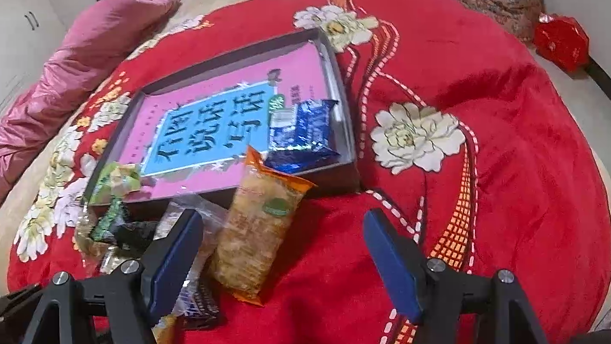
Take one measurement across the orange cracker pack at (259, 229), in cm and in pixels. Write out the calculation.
Actual span ≈ 3.8 cm
Opposite edges: (227, 215), (282, 240)
Span in the image = √((282 - 227)² + (240 - 215)²) = 60 px
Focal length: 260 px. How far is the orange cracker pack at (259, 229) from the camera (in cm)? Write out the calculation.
Depth = focal length × actual span / span in the image = 260 × 3.8 / 60 = 16.5 cm
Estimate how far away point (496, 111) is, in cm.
19.3
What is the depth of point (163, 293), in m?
0.068
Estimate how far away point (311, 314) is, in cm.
14.0
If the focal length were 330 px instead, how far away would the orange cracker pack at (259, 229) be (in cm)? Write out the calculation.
Depth = focal length × actual span / span in the image = 330 × 3.8 / 60 = 20.9 cm
